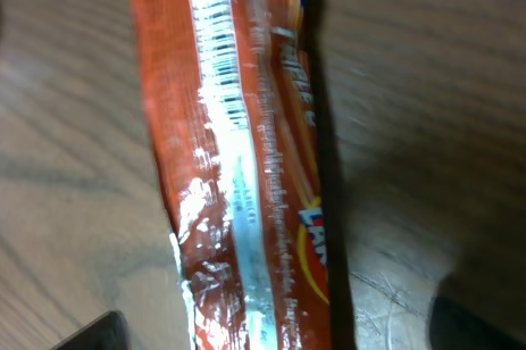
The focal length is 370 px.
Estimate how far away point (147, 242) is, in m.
0.136
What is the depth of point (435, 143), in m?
0.088
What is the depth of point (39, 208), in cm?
16.1
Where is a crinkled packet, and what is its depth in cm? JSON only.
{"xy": [224, 61], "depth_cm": 8.5}
